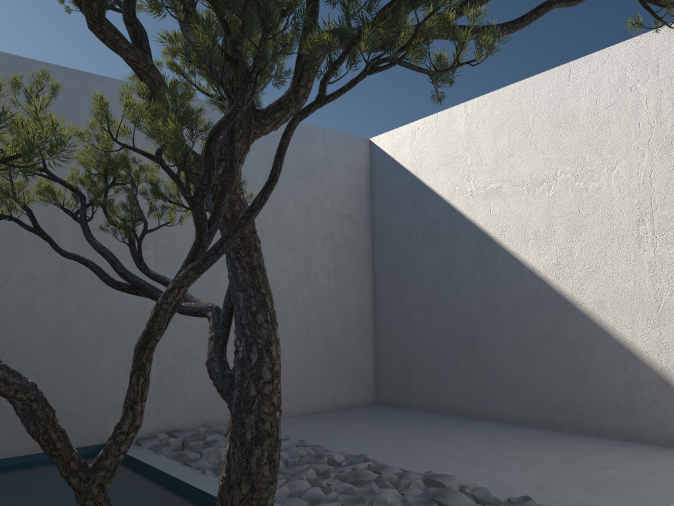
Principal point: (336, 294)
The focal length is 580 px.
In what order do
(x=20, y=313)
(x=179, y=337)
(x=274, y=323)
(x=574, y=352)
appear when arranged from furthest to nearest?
(x=179, y=337)
(x=574, y=352)
(x=20, y=313)
(x=274, y=323)

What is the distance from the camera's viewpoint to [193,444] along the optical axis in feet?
13.4

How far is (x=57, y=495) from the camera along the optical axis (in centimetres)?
316

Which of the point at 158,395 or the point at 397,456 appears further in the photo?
the point at 158,395

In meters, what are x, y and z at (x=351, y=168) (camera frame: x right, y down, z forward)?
(0.14, -1.28, 5.92)

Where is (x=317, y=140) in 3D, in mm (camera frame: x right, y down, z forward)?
(-189, -1509, 5662)

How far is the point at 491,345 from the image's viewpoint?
192 inches

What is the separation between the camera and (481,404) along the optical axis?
4951mm

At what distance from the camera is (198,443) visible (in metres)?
4.11

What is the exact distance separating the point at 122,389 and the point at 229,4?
3.80 metres

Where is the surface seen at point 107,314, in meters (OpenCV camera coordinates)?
(-1.71, 0.14, 4.34)

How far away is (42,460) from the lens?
4012 mm

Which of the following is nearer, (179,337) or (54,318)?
(54,318)

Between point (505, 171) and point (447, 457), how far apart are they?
243cm

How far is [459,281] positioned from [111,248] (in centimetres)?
289

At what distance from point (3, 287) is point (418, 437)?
10.0ft

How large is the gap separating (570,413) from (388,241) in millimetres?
2411

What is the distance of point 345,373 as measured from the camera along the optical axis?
18.8 ft

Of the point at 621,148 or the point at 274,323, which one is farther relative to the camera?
the point at 621,148

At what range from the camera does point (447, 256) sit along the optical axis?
5.25 meters

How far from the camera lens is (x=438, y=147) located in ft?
17.6

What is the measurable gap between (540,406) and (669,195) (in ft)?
5.84

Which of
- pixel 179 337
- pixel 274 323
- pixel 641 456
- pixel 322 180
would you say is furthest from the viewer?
pixel 322 180
